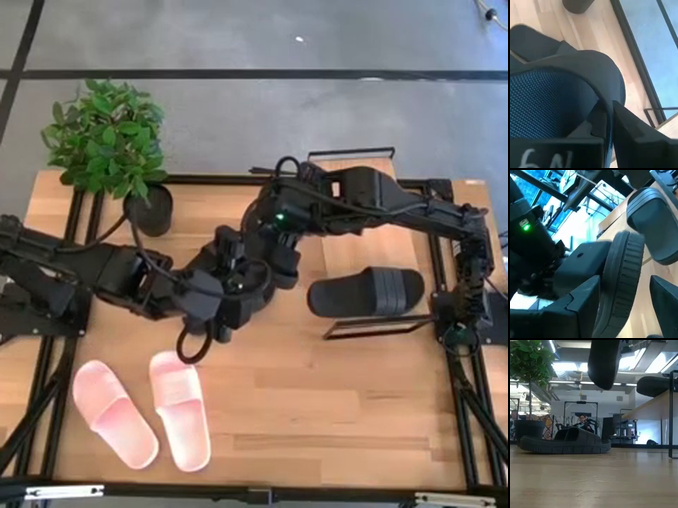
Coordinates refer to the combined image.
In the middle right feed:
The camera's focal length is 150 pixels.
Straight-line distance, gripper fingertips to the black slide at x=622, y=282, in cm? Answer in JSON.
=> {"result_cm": 0.3}
